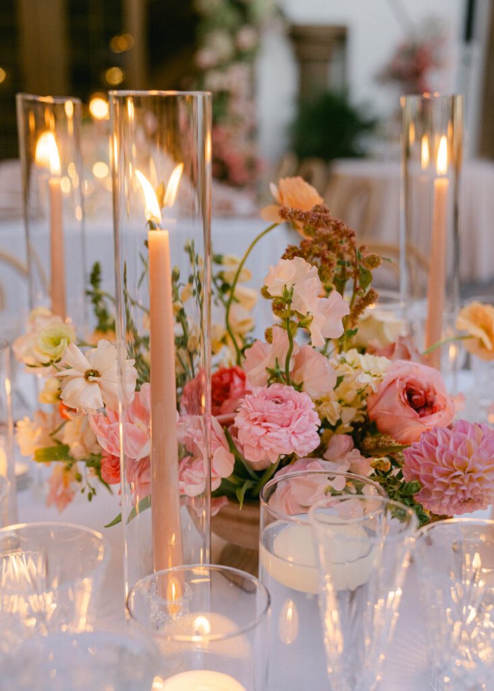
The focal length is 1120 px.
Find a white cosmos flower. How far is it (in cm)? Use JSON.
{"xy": [94, 378], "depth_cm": 99.0}
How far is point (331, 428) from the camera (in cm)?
104.1
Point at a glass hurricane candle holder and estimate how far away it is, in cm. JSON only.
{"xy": [165, 319], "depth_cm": 90.1}
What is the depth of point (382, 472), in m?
0.992
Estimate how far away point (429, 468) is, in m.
0.945
